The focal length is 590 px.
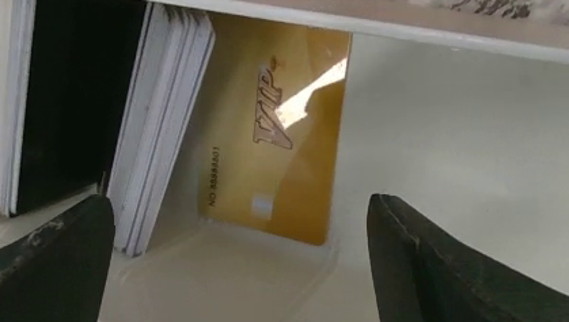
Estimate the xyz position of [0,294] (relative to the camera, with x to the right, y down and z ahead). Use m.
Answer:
(-0.041, 0.019, 0.084)

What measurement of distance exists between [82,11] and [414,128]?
11.9 centimetres

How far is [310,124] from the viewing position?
0.21 m

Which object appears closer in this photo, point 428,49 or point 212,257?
point 428,49

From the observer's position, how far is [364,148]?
0.20 m

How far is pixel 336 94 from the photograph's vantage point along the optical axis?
0.20m

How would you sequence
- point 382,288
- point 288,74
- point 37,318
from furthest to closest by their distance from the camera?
point 288,74 → point 382,288 → point 37,318

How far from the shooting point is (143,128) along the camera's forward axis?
0.19 metres

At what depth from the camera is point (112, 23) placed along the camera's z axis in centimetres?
20.6

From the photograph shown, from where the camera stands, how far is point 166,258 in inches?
8.16

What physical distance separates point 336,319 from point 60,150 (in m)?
0.12

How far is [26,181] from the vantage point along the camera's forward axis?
0.21 metres

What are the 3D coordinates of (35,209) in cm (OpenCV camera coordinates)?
(-9.3, 1.8, 21.8)

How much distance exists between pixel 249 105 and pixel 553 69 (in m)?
0.10

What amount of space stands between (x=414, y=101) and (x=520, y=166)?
0.128ft

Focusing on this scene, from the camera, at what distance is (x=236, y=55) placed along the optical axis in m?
0.21

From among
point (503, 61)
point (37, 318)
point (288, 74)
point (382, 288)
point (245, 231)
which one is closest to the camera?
point (37, 318)

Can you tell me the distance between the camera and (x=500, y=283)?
0.296ft

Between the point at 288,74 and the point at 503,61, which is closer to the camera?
the point at 503,61

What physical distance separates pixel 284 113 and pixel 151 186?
5.4cm

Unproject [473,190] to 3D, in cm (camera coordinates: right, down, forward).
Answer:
(6.2, 1.0, 19.5)

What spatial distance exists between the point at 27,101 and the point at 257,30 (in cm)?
8.2

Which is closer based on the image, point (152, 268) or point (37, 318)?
point (37, 318)
